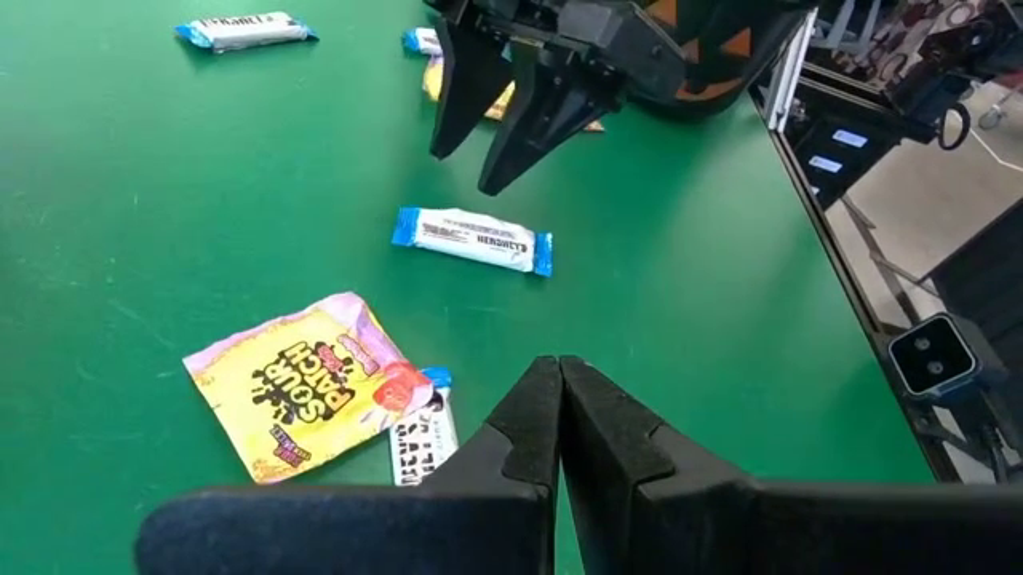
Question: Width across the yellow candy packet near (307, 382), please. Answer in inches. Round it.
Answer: around 3 inches

